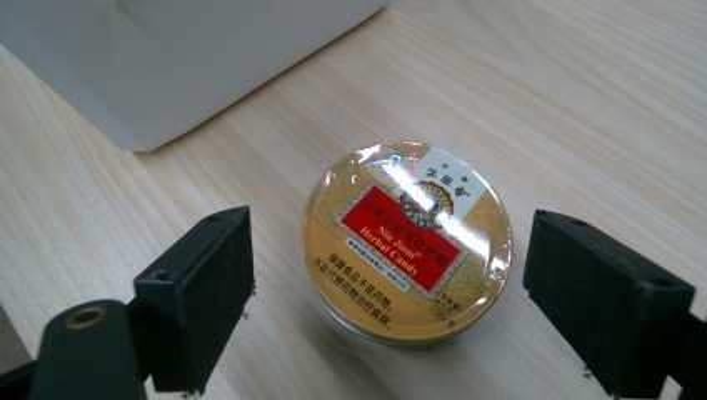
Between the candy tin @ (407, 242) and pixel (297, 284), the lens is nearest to the candy tin @ (407, 242).
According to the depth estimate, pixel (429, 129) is 6.5 inches from the camera.
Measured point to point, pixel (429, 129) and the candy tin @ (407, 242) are 2.8 inches apart.
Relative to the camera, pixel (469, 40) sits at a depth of 7.5 inches.
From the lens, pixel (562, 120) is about 6.7 inches away.
